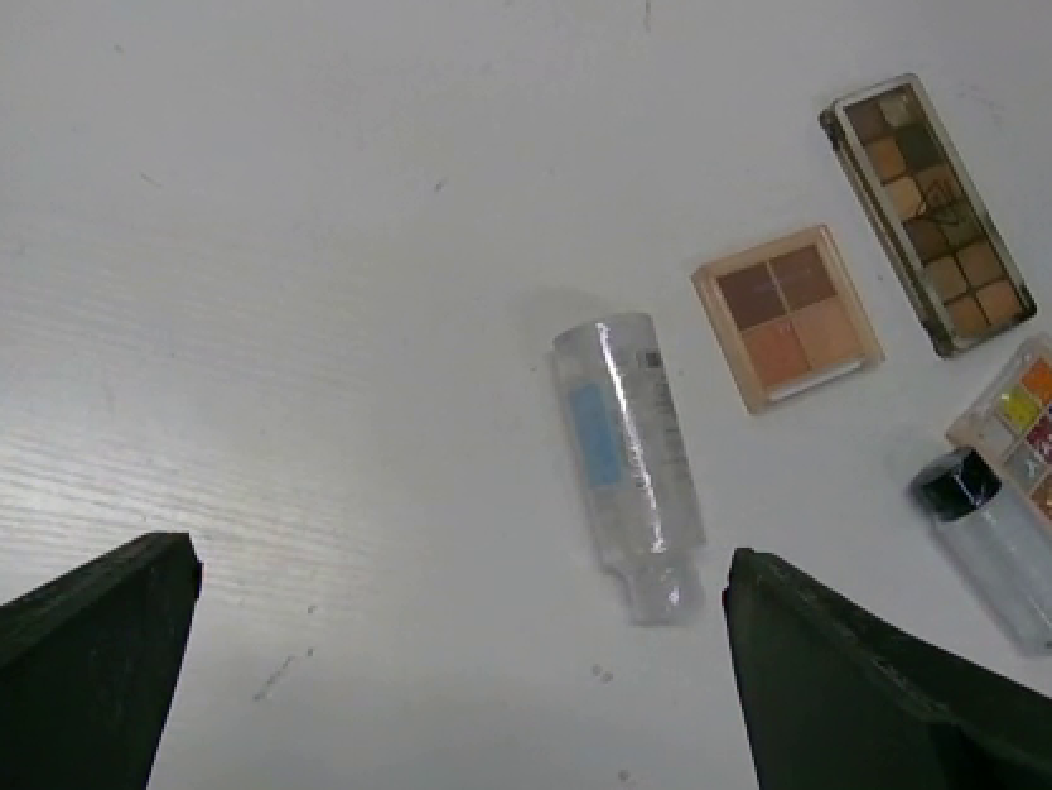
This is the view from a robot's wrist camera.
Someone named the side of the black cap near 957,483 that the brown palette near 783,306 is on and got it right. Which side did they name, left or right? left
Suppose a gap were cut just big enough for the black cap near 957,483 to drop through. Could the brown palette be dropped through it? no
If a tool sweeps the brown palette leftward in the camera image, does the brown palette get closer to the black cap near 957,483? no
